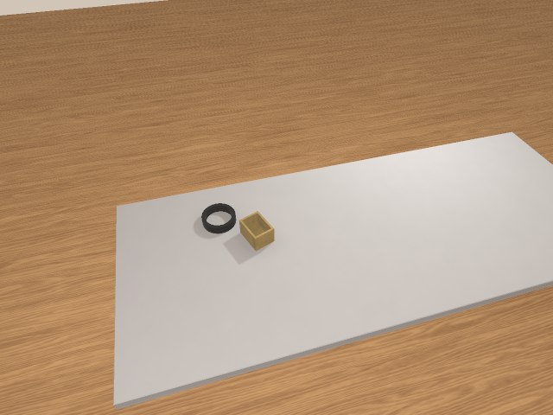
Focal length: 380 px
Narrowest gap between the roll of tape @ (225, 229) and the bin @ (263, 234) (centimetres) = 3
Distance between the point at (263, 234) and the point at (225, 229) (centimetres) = 13
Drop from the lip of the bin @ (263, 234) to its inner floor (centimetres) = 5
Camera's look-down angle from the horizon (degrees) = 46
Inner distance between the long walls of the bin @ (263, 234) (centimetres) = 5
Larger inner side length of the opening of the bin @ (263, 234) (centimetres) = 7
